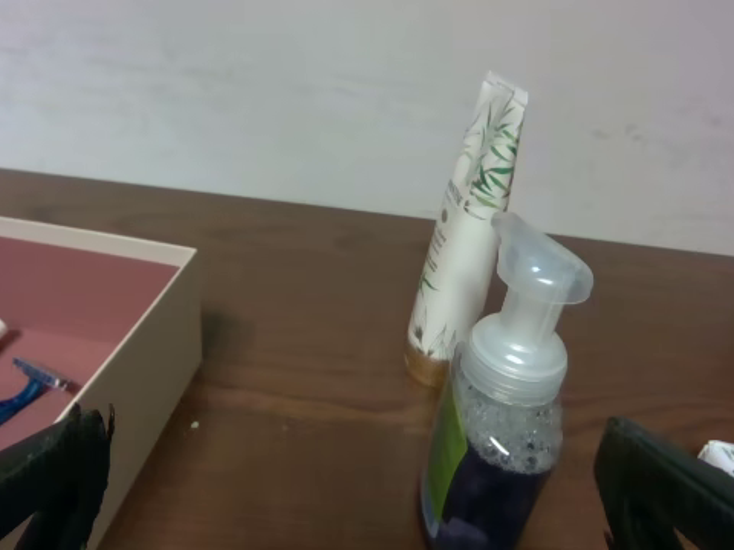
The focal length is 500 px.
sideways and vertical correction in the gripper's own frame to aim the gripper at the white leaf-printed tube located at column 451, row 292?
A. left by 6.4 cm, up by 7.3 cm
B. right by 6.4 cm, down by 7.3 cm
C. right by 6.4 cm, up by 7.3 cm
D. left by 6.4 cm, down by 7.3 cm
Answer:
B.
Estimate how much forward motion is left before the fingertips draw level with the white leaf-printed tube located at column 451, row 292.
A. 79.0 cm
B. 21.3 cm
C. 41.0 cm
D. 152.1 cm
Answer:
B.
